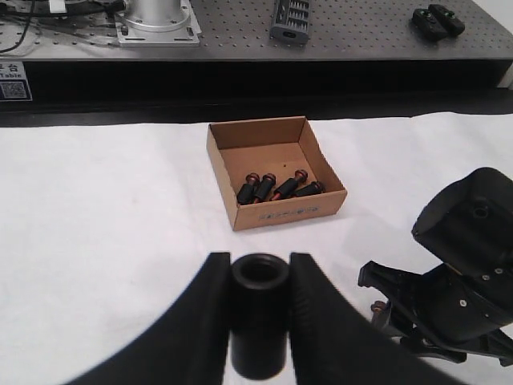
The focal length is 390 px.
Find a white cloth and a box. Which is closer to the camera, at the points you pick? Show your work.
White cloth: pixel (113, 216), depth ≈ 48.2 cm
Box: pixel (278, 146), depth ≈ 61.1 cm
Comparison: 48.2 < 61.1
Answer: white cloth
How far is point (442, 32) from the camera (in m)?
0.850
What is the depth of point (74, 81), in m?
0.607
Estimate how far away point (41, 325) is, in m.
0.390
